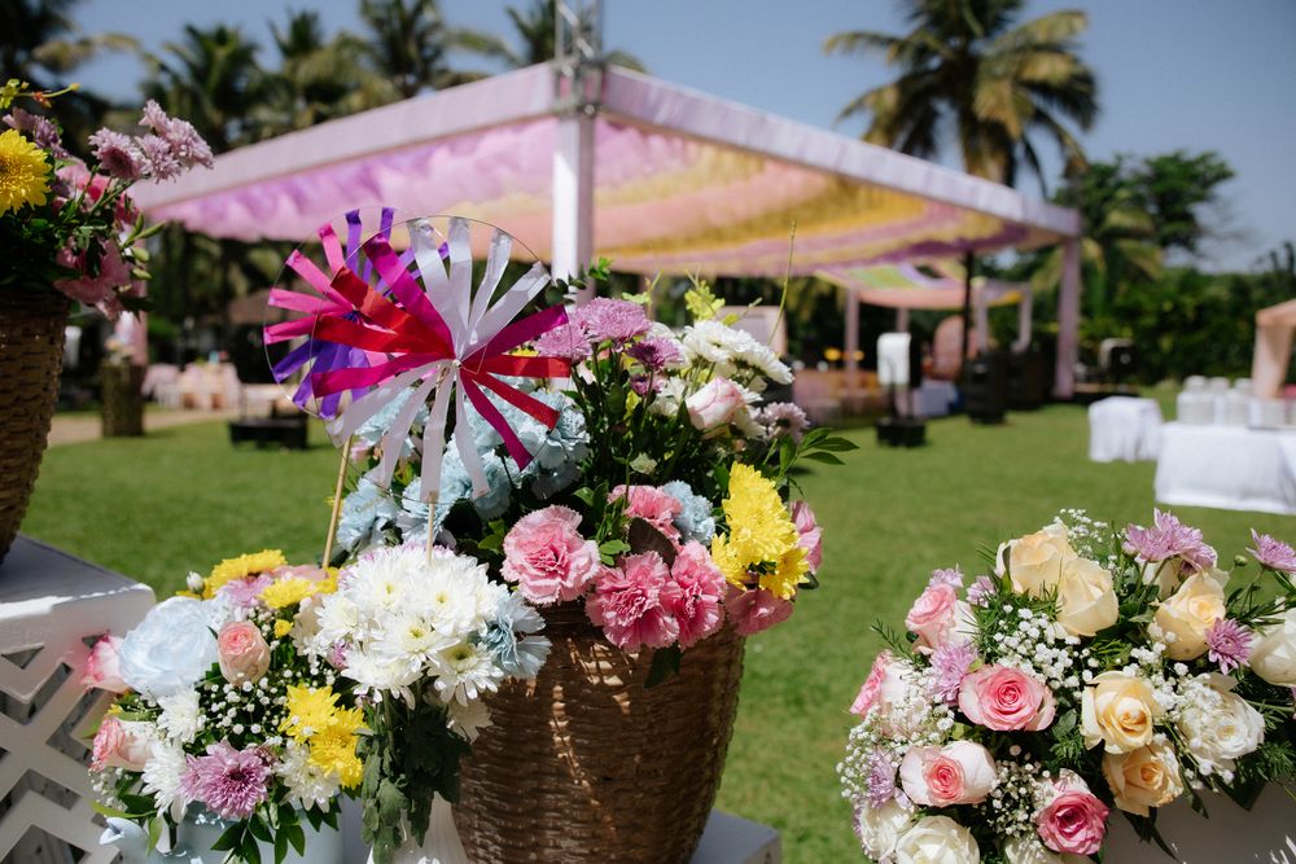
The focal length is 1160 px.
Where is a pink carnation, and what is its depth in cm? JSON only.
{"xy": [695, 595], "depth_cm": 89.5}
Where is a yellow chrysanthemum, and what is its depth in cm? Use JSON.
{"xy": [758, 536], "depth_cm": 91.6}
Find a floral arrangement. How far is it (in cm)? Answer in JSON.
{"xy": [626, 485], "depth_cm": 94.5}
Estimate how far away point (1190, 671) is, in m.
0.913
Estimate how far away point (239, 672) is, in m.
0.973
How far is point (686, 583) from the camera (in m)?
0.899
